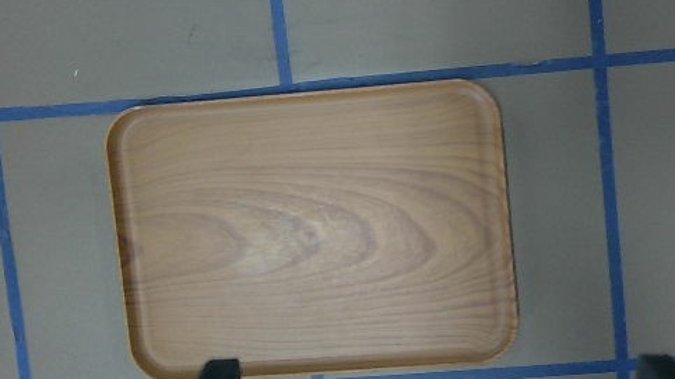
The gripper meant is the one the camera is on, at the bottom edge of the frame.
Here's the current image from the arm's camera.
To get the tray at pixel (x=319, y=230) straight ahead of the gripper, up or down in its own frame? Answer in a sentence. For pointing at the tray at pixel (x=319, y=230), the required vertical shift in the end effector's frame is down.
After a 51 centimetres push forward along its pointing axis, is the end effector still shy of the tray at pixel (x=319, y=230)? nope
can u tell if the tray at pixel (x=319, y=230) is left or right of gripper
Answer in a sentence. To grasp the tray at pixel (x=319, y=230), the jaws have to slide left.
